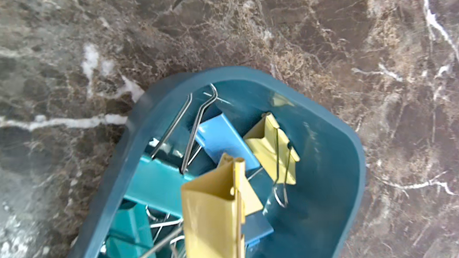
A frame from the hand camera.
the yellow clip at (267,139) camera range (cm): 20.7
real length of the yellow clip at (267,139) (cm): 5.3
